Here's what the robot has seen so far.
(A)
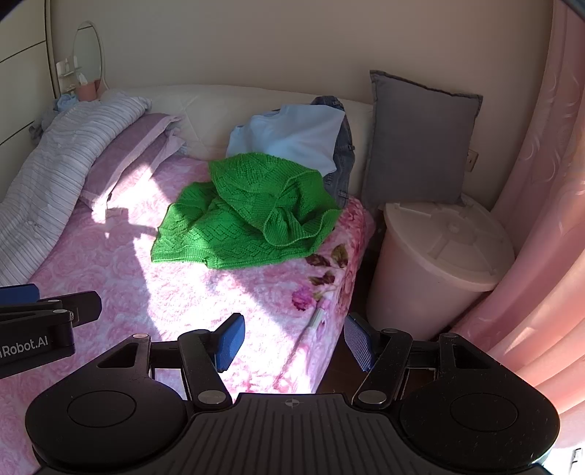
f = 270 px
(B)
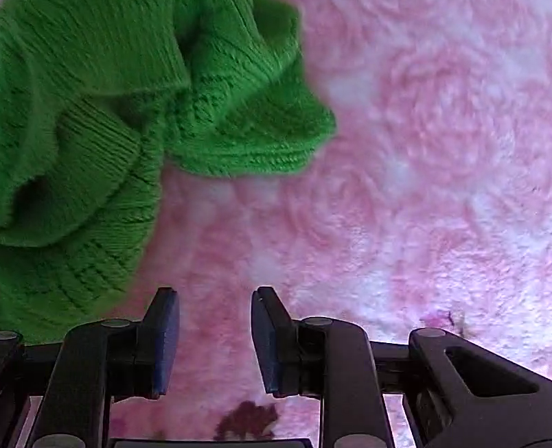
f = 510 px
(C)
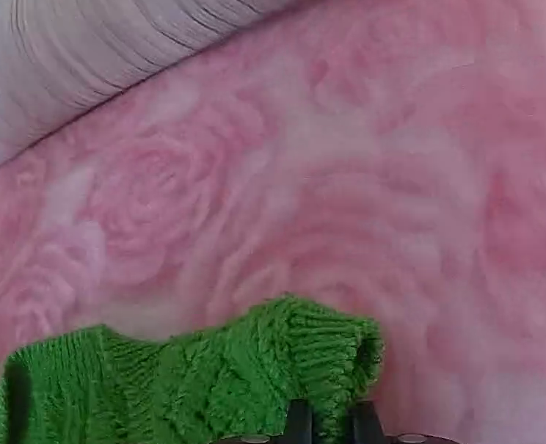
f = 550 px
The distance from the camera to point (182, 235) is 23.9 cm.
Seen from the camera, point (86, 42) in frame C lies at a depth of 30.0 cm.
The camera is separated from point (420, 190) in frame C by 18.4 cm.
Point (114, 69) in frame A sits 110.1 cm from the camera.
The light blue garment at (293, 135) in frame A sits 69.6 cm from the camera.
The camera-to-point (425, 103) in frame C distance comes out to 20.4 cm.
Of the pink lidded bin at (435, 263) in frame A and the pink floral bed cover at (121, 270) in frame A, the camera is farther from the pink lidded bin.
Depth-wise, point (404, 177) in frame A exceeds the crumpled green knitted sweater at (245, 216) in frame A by 13.1 cm.
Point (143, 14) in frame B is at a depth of 24.3 cm.
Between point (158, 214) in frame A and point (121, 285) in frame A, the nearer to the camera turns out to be point (121, 285) in frame A.
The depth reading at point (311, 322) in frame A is 62.5 cm.
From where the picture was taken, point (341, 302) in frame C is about 17.8 cm away.
